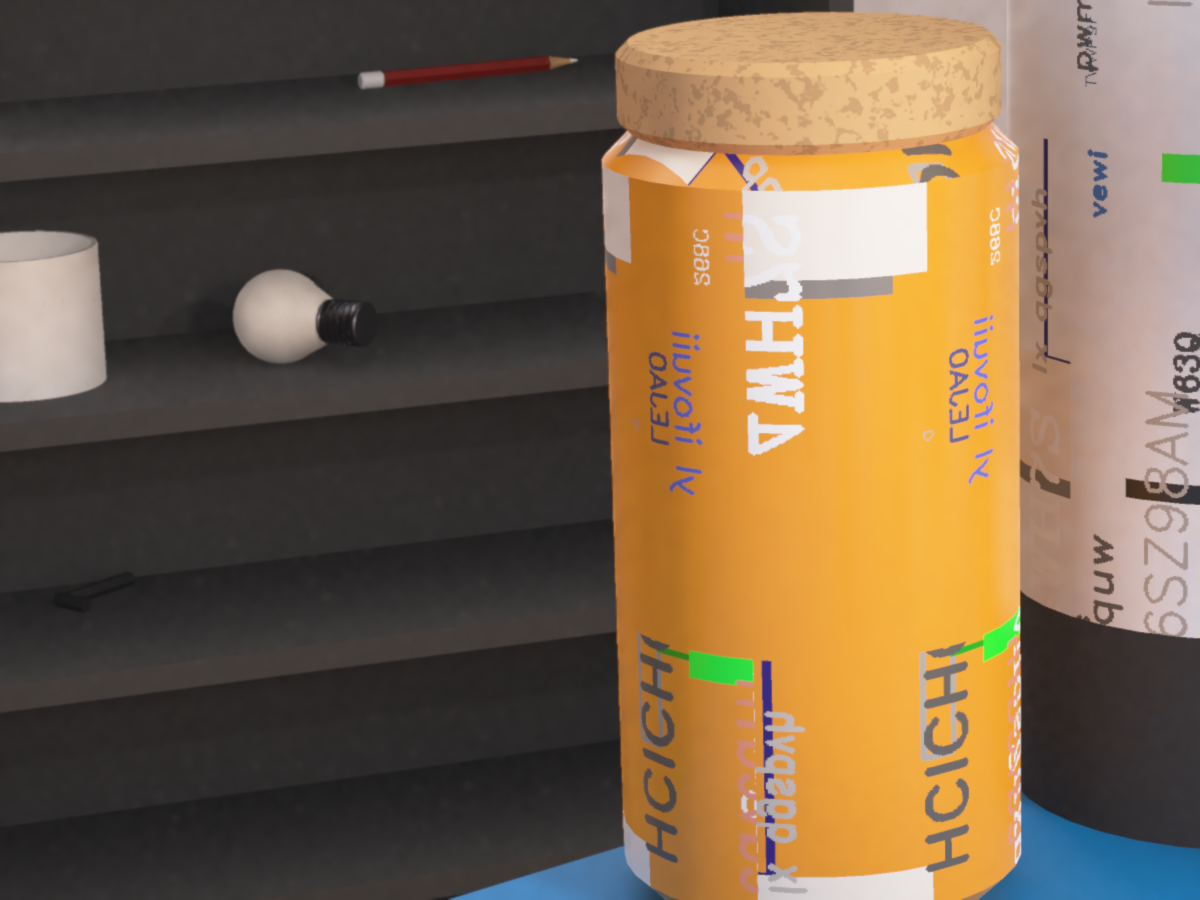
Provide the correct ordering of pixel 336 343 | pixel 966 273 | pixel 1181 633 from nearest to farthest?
pixel 966 273, pixel 1181 633, pixel 336 343

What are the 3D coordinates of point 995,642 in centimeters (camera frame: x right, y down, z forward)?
(6.7, 3.3, 61.1)

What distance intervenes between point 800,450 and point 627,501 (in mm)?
39

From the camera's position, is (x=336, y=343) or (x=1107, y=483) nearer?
(x=1107, y=483)

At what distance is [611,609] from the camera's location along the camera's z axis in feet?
6.725

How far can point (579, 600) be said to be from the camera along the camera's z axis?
2063 mm

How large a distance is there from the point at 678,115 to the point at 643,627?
0.294 feet

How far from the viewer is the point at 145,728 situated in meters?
2.164

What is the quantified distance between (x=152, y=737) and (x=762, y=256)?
1.628 m

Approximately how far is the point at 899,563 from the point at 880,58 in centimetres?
8.3

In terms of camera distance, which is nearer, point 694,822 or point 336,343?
point 694,822

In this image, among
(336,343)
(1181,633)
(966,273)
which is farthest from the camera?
(336,343)

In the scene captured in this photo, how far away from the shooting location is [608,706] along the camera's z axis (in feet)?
7.416

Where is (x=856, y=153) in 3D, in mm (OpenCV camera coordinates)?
(41, -48, 580)

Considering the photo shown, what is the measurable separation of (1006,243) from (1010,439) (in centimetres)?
3.4

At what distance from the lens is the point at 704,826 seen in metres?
0.611

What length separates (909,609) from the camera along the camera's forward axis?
23.47 inches

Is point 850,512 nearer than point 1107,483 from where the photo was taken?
Yes

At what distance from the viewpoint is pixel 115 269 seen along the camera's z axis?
209.5cm

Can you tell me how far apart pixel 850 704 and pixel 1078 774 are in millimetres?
82

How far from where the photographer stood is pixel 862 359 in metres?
0.583

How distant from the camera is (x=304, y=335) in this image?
2.002 m

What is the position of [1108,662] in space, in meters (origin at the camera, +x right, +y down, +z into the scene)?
(0.092, 0.039, 0.651)
